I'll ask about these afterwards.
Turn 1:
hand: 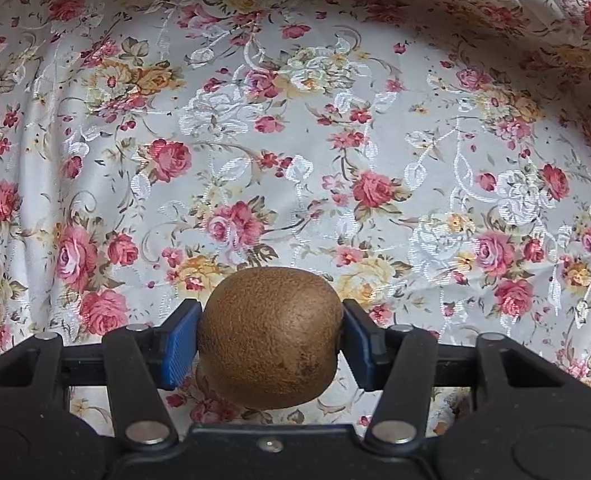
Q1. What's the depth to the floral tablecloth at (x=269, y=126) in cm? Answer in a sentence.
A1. The depth is 22.7 cm.

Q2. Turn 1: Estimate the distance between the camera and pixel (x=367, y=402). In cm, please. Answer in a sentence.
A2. Its depth is about 20.1 cm.

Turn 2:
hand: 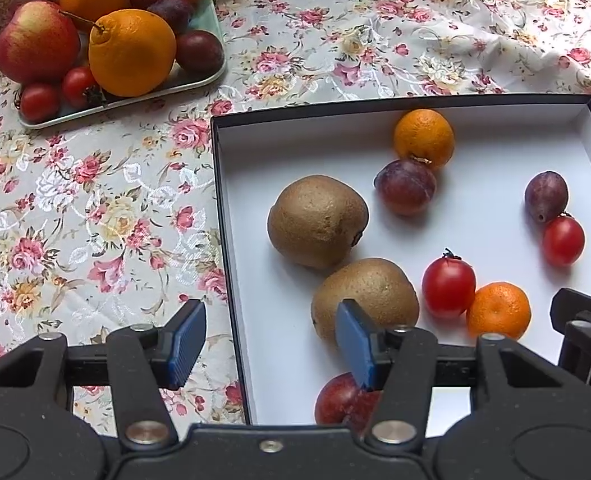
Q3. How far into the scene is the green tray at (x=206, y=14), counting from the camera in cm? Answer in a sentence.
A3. It's 33.5 cm away.

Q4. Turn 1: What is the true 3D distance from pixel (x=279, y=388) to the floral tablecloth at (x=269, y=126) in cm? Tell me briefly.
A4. Around 15.1 cm.

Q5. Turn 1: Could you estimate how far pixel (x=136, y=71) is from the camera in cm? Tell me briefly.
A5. Approximately 22.9 cm.

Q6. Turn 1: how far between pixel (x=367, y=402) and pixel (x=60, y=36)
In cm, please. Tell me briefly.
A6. About 29.6 cm, straight-line.

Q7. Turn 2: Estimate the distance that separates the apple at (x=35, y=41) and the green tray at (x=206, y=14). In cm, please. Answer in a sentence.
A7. The distance is about 15.8 cm.

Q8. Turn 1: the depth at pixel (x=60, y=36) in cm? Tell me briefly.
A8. 22.7 cm or so.

